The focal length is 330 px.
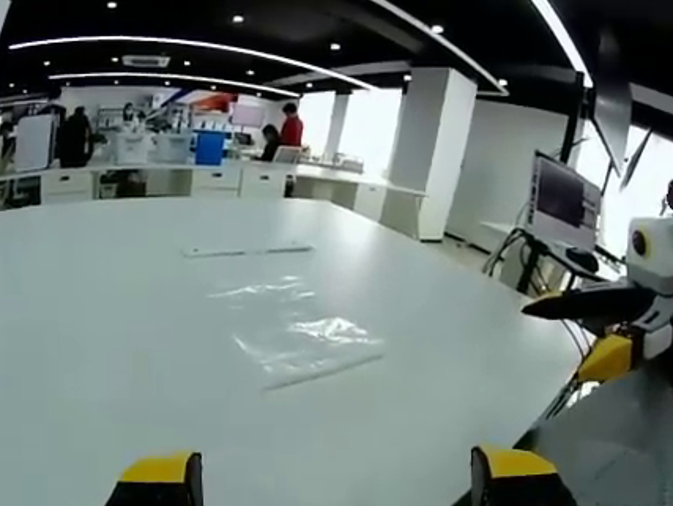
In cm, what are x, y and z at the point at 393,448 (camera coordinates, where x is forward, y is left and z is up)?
(25.8, -5.2, -17.3)

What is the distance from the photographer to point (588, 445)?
18.2 cm

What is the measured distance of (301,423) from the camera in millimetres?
271

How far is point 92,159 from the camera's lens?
2007mm

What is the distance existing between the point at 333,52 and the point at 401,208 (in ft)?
10.188

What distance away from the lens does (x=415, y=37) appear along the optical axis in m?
3.620

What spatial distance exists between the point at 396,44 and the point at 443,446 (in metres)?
5.435

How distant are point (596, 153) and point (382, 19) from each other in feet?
10.323

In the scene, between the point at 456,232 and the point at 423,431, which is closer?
the point at 423,431

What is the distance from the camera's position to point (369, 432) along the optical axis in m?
0.274

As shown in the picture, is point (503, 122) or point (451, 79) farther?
point (503, 122)

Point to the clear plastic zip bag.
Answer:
(301,346)

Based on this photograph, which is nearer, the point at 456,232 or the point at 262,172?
the point at 262,172

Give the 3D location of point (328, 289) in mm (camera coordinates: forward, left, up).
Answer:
(573, 14, -62)

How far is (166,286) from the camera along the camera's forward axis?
46.6 centimetres

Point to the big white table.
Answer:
(10,377)

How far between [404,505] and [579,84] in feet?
3.949

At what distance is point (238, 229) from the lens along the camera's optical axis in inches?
32.39

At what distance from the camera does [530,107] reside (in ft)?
13.569
